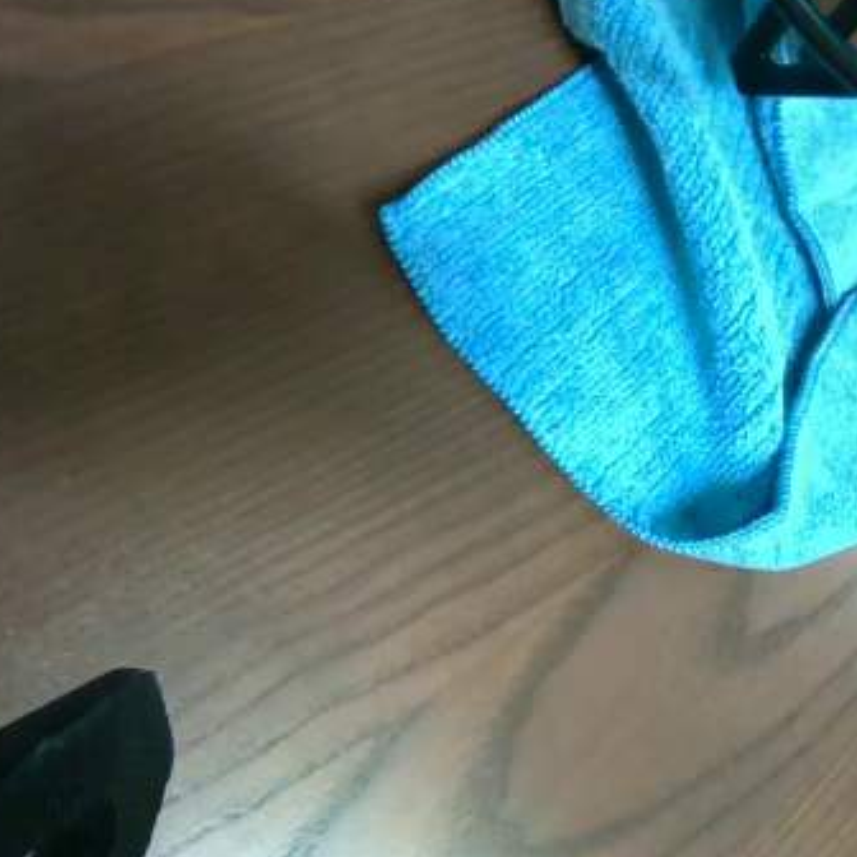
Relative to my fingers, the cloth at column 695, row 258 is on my right.
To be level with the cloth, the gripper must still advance 17.9 centimetres.
